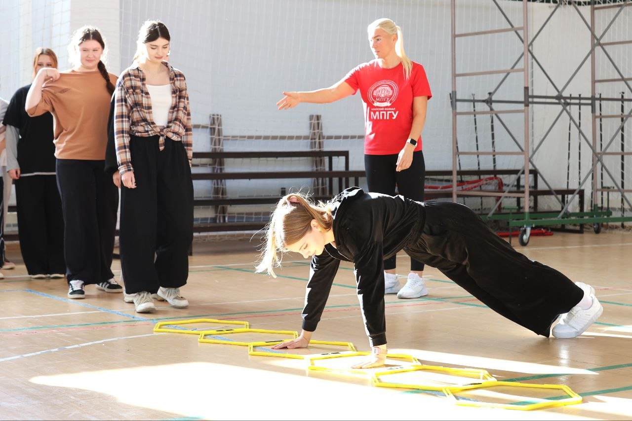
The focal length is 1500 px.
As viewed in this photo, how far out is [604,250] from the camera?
12.7m

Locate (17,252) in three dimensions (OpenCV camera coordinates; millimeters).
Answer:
(-2607, 364, 13123)

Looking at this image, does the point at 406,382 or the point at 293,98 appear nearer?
the point at 406,382

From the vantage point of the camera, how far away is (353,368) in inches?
194

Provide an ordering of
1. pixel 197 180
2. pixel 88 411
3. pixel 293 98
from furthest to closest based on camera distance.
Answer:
1. pixel 197 180
2. pixel 293 98
3. pixel 88 411

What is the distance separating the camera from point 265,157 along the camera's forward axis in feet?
50.8

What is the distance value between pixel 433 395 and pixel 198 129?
1123cm

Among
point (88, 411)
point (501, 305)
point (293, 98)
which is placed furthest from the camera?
point (293, 98)

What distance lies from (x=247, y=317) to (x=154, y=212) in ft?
2.36

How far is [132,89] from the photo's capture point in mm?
7215

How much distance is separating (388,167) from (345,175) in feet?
21.9

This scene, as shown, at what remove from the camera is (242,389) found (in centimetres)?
452

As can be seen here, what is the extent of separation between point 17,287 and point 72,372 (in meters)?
4.33

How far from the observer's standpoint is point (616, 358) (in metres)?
5.30

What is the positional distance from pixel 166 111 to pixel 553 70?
12.0 metres

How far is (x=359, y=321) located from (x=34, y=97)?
7.95 feet

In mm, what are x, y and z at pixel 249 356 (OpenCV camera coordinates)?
(-240, 528, 5423)

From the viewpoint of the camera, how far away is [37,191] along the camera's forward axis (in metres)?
9.80

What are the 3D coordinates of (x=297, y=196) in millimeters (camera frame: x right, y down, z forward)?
(-60, -44, 4853)

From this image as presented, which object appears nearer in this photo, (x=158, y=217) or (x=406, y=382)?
(x=406, y=382)

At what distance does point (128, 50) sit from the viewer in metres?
13.8

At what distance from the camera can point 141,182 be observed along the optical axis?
23.8ft

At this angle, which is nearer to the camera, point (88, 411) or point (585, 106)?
point (88, 411)
